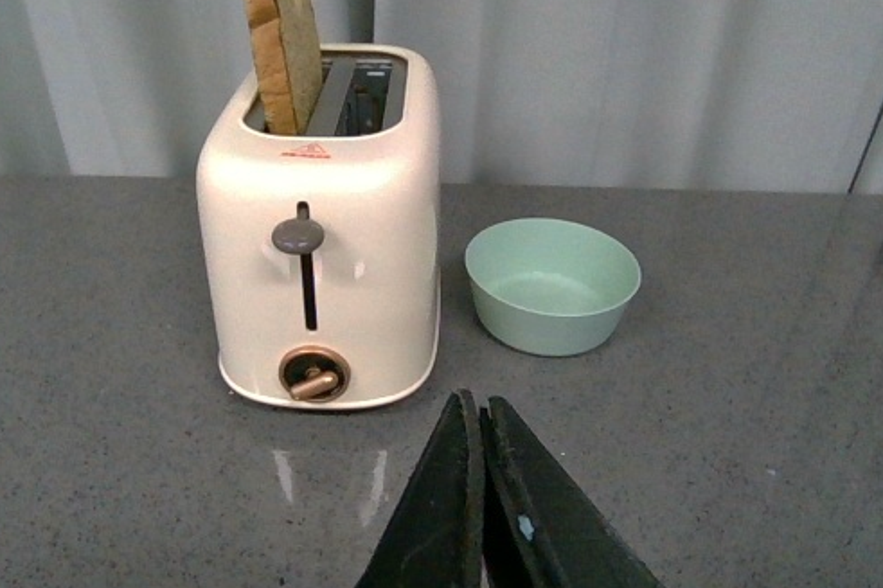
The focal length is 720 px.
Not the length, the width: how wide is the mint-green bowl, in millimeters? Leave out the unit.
113
